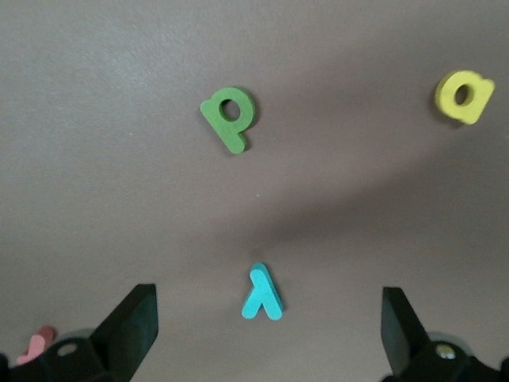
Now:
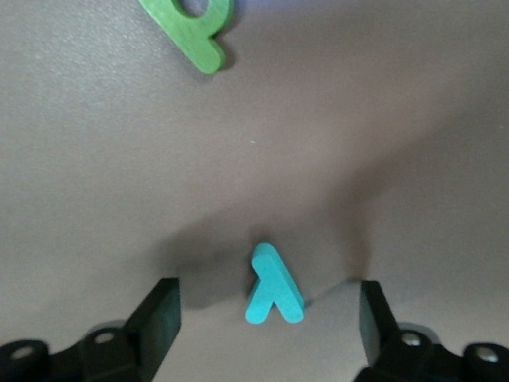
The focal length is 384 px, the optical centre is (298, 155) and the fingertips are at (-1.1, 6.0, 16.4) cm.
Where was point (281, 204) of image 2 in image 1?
[272, 237]
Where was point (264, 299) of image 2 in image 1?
[255, 301]
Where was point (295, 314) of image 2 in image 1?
[275, 313]
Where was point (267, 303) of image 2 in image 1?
[257, 304]
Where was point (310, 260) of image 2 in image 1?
[289, 276]
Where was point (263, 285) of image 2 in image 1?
[256, 291]
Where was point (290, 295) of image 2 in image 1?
[273, 299]
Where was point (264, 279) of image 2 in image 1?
[257, 287]
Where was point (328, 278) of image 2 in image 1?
[300, 289]
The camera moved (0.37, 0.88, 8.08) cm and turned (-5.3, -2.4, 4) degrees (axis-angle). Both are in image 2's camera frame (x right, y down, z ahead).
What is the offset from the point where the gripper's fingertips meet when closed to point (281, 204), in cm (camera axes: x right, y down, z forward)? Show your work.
Match in image 1: (272, 237)
Lens distortion: small
With the camera's turn undone = (272, 237) rotated by (5.3, 2.4, -4) degrees = (293, 201)
Parallax in x = 293 - 281 = 12 px
Pixels from centre = 293 - 298 = -5 px
Depth = (focal length * move right - pixels from centre * move ahead) / parallax = (384 * 0.37 - (-5) * 8.08) / 12 = (142.08 - (-40.4)) / 12 = 182.48 / 12 = 15.2 cm
Right of the camera = (x - centre x) * depth / focal length = (281 - 298) * 15.2 / 384 = -0.7 cm
Down from the camera = (y - centre y) * depth / focal length = (204 - 155) * 15.2 / 384 = 1.9 cm
Offset = (right, down, depth) - fingertips = (-0.7, 1.9, 15.2) - (-1.1, 6.0, 16.4) = (0.4, -4.1, -1.2) cm
Between the fingers? no
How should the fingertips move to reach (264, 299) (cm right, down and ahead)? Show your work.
Match in image 1: (255, 301)
Lens distortion: small
With the camera's turn undone = (255, 301) rotated by (5.3, 2.4, -4) degrees = (281, 263)
Parallax in y = 263 - 299 = -36 px
Pixels from centre = 263 - 155 = 108 px
Depth = (focal length * move down - pixels from centre * move ahead) / parallax = (384 * 0.88 - 108 * 8.08) / (-36) = (337.92 - 872.64) / (-36) = -534.72 / (-36) = 14.9 cm
Right of the camera = (x - centre x) * depth / focal length = (264 - 298) * 14.9 / 384 = -1.3 cm
Down from the camera = (y - centre y) * depth / focal length = (299 - 155) * 14.9 / 384 = 5.6 cm
Offset = (right, down, depth) - fingertips = (-1.3, 5.6, 14.9) - (-1.1, 6.0, 16.4) = (-0.2, -0.4, -1.5) cm
Between the fingers? yes
